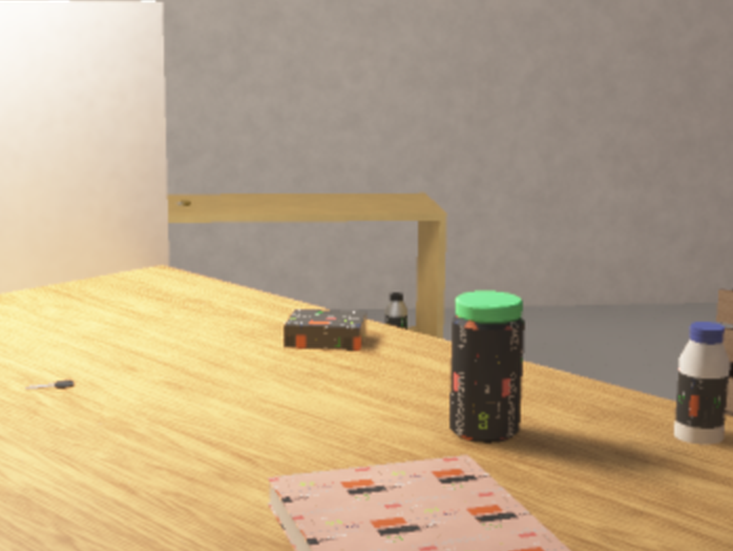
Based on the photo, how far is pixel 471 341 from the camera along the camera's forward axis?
3.529 feet

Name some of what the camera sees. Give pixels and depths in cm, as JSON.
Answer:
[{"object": "bottle", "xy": [702, 385], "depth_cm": 108.8}, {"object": "jar", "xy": [486, 366], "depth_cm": 107.6}, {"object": "box", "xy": [326, 329], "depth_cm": 137.4}]

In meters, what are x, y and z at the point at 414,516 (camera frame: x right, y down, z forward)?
(0.035, 0.175, 0.889)

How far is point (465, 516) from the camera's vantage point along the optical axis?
890 millimetres

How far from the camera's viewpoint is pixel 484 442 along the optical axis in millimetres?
1097

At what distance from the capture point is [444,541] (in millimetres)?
848

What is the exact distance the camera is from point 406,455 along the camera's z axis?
1.07 m

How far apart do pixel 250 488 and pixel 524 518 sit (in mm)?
233

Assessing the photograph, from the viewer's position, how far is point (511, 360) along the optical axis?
3.546ft

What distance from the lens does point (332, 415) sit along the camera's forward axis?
1.17m

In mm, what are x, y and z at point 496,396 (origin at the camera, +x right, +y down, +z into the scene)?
(116, 107, 1083)

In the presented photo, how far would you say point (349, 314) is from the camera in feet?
4.67

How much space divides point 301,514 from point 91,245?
0.90 metres
